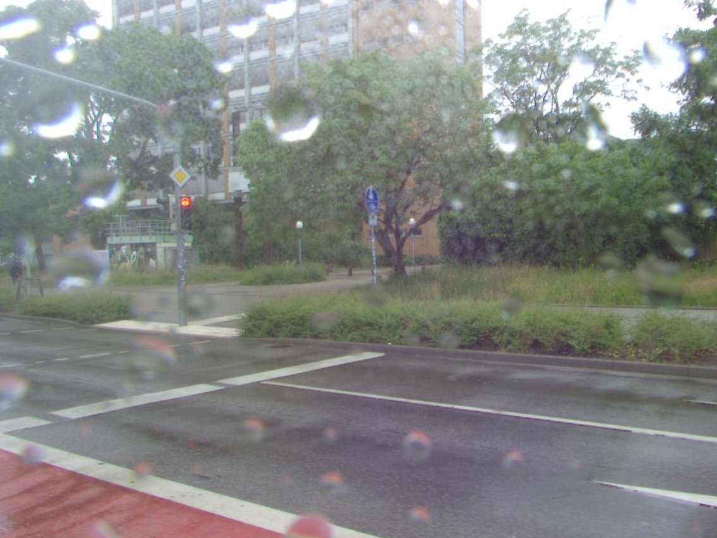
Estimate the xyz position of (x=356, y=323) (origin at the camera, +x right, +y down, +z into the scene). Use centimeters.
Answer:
(-1, 99, 1181)

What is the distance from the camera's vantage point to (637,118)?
808cm

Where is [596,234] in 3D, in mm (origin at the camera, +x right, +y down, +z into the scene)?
(8545, -1203, 21385)

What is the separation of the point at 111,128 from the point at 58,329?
32165 mm

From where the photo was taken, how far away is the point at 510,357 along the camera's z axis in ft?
30.9

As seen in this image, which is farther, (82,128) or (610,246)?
(82,128)

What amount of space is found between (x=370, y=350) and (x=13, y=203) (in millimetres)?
15446

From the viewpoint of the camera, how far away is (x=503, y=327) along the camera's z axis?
10.1m

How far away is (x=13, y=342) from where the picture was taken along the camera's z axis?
45.1 ft

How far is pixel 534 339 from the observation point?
963cm

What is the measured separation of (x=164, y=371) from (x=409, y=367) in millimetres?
3601

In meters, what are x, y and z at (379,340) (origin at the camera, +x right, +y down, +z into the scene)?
(0.40, 1.26, 11.41)

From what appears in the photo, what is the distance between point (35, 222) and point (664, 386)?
21236 millimetres

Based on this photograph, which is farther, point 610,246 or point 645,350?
point 610,246

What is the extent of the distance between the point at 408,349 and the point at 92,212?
4463cm

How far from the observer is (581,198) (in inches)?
859

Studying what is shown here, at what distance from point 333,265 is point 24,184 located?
23.4m

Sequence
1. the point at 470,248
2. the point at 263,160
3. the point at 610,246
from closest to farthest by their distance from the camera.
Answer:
1. the point at 263,160
2. the point at 610,246
3. the point at 470,248

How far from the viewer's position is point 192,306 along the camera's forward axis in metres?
21.0

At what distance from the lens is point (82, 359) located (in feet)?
35.6

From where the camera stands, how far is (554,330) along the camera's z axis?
960 centimetres

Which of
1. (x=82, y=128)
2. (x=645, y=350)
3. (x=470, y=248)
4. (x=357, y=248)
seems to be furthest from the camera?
(x=82, y=128)

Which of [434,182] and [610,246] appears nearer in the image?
[610,246]
